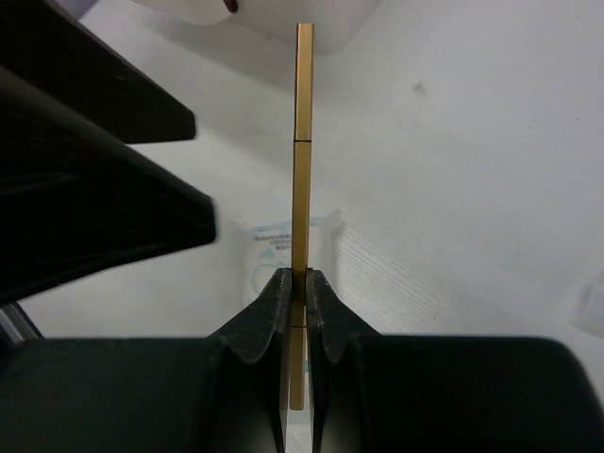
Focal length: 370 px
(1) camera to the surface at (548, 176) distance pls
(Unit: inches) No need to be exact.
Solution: 13
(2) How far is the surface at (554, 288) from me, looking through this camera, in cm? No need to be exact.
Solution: 29
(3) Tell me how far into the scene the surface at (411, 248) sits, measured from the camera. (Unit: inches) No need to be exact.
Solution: 13
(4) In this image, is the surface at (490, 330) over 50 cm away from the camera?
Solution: No.
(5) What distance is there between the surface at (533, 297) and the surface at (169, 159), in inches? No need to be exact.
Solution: 15
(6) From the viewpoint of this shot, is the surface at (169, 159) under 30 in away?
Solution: Yes.
